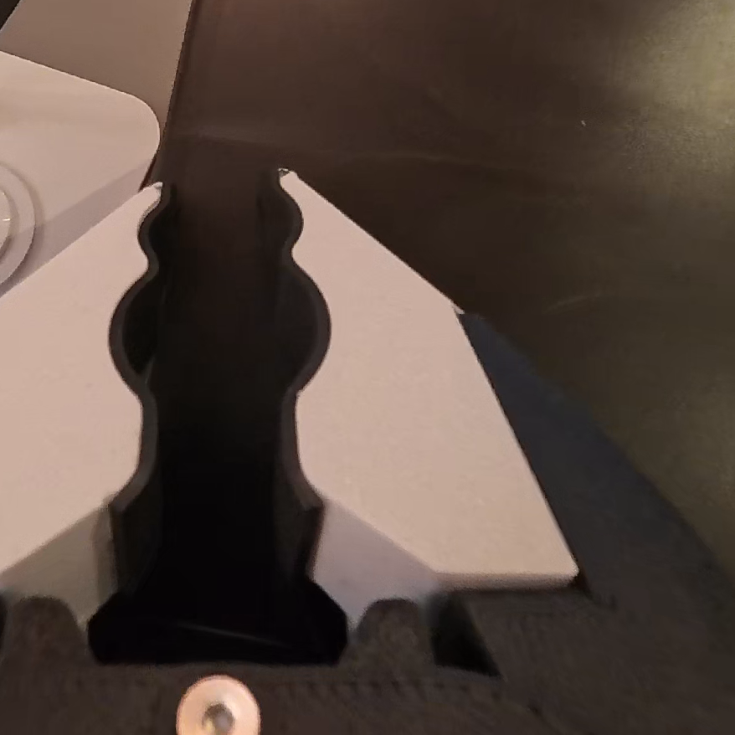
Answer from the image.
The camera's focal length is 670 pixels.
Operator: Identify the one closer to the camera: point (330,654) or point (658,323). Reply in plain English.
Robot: It looks like point (330,654) is nearer.
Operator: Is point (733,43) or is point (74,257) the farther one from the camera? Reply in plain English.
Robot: Point (733,43), I'd say.
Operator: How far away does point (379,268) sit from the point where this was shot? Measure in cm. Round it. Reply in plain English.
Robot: The camera is 11 cm from point (379,268).
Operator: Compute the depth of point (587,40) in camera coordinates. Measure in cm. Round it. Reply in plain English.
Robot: 17 cm.
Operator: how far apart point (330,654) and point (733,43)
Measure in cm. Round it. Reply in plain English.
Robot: Best guess: 17 cm.
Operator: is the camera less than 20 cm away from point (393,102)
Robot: yes
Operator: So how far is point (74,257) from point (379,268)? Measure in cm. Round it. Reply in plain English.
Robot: Around 5 cm.
